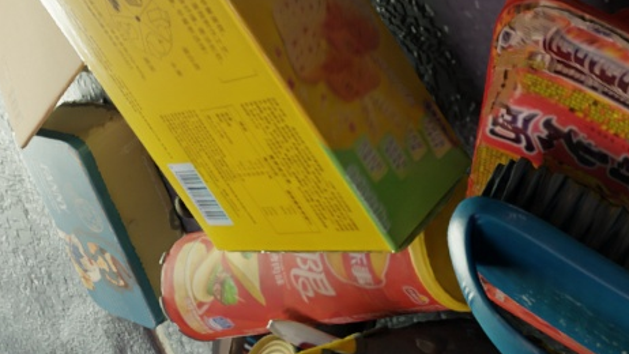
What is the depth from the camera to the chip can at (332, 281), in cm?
70.7
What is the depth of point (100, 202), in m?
0.886
